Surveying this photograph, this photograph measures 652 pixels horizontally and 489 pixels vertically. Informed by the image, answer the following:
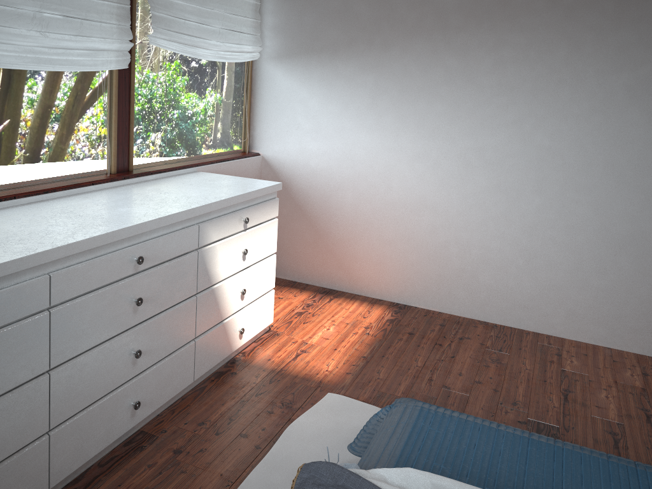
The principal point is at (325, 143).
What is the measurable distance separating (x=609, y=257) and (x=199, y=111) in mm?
2648

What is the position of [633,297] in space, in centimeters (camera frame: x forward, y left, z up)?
(321, -178, -89)

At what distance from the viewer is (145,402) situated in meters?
2.25

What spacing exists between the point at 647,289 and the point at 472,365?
113cm

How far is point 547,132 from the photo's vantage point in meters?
3.34

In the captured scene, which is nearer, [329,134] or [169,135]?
[169,135]

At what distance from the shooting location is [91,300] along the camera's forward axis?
194 centimetres

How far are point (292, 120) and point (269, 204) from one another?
42.7 inches

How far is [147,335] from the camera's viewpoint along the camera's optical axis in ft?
7.31

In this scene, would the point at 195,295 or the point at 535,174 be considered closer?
the point at 195,295

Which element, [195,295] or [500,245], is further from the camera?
[500,245]

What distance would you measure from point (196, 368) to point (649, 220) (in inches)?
101

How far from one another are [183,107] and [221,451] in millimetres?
1963

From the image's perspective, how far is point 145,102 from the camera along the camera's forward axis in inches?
123

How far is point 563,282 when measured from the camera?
3358 millimetres

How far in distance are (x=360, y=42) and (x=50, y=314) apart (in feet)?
8.49

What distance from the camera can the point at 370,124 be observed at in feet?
12.4

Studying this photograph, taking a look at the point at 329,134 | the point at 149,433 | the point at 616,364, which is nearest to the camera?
the point at 149,433

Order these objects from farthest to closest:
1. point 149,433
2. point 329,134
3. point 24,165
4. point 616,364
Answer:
1. point 329,134
2. point 616,364
3. point 24,165
4. point 149,433

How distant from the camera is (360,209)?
3855mm

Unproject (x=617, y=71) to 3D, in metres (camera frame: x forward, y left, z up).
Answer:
(3.16, -1.66, 0.41)

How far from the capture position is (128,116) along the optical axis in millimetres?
3003

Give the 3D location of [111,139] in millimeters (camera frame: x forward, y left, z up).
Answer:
(2916, 1124, 24)
